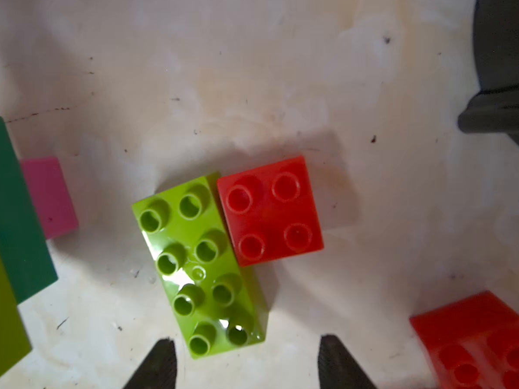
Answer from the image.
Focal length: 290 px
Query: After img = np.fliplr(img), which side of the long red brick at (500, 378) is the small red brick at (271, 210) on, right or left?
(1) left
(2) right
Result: 2
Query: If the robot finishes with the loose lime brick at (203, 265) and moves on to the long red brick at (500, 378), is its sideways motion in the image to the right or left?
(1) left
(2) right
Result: 2
